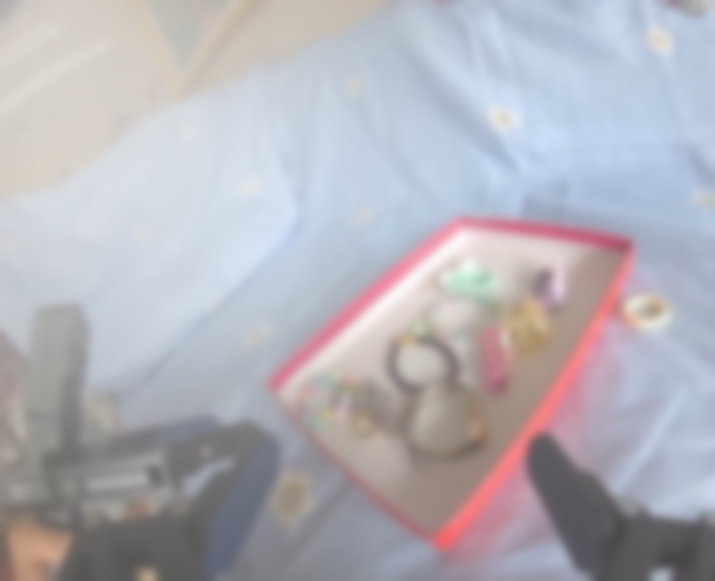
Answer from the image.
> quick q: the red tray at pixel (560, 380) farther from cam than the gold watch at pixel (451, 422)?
No.
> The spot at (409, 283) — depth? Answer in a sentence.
It's 36.6 cm away.
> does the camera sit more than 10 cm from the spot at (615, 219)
Yes.
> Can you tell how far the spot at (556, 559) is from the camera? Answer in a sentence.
The camera is 9.9 cm from the spot at (556, 559).
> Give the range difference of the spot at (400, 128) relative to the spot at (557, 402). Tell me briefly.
42.9 cm farther.
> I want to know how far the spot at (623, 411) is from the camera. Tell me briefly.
14.5 cm.
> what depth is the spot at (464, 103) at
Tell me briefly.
Maybe 49.4 cm.
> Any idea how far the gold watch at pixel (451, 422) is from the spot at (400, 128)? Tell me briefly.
About 55.6 cm, straight-line.
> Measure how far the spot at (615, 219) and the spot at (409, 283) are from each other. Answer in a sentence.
I get 24.0 cm.
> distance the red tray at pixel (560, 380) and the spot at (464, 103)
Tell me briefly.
Straight line: 49.4 cm.
